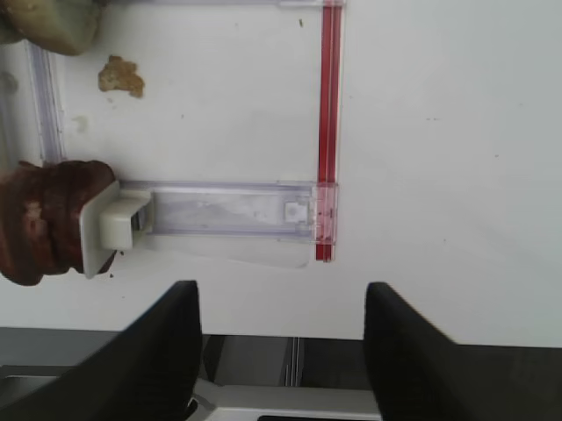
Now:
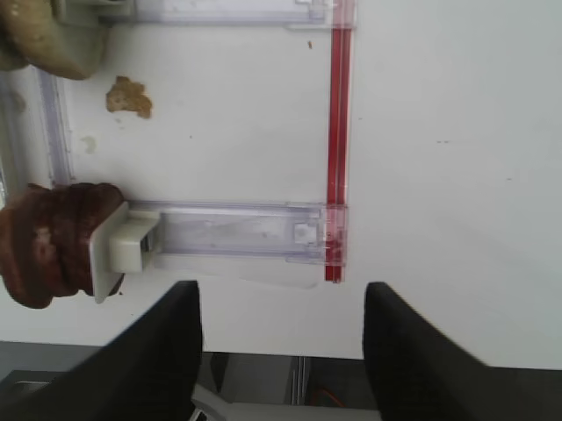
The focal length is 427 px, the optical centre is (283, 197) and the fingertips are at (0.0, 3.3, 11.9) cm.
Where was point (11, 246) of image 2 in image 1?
[1, 220]
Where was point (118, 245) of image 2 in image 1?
[108, 221]
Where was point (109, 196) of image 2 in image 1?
[100, 173]
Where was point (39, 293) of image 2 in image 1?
[29, 269]
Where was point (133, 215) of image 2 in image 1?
[124, 194]
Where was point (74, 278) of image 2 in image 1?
[64, 254]
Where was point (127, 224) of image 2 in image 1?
[118, 202]
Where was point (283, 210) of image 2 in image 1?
[274, 189]
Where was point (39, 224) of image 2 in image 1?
[29, 198]
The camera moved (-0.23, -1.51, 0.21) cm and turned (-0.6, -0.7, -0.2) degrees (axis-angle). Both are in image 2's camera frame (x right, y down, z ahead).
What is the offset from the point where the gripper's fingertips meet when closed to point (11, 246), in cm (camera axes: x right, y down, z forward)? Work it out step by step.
Same point in image 1: (1, 220)
Lens distortion: small
With the camera's turn undone = (1, 220) rotated by (0.6, 0.7, 0.2) degrees = (8, 214)
Disparity in y = 214 - 246 = -32 px
Pixels from centre = 214 - 197 = 17 px
Depth = (focal length * move down - pixels from centre * move ahead) / disparity = (427 * (-1.51) - 17 * 0.21) / (-32) = (-644.77 - 3.57) / (-32) = -648.34 / (-32) = 20.3 cm
Right of the camera = (x - centre x) * depth / focal length = (11 - 283) * 20.3 / 427 = -12.9 cm
Down from the camera = (y - centre y) * depth / focal length = (246 - 197) * 20.3 / 427 = 2.3 cm
Offset = (right, down, depth) - fingertips = (-12.9, 2.3, 20.3) - (0.0, 3.3, 11.9) = (-12.9, -1.0, 8.4) cm
Between the fingers? no
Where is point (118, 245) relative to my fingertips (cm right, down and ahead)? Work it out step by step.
Same point in image 1: (108, 221)
Lens distortion: small
With the camera's turn undone = (108, 221) rotated by (0.6, 0.7, 0.2) degrees = (114, 216)
Disparity in y = 216 - 245 = -29 px
Pixels from centre = 216 - 197 = 19 px
Depth = (focal length * move down - pixels from centre * move ahead) / disparity = (427 * (-1.51) - 19 * 0.21) / (-29) = (-644.77 - 3.99) / (-29) = -648.76 / (-29) = 22.4 cm
Right of the camera = (x - centre x) * depth / focal length = (118 - 283) * 22.4 / 427 = -8.7 cm
Down from the camera = (y - centre y) * depth / focal length = (245 - 197) * 22.4 / 427 = 2.5 cm
Offset = (right, down, depth) - fingertips = (-8.7, 2.5, 22.4) - (0.0, 3.3, 11.9) = (-8.7, -0.8, 10.5) cm
Between the fingers? no
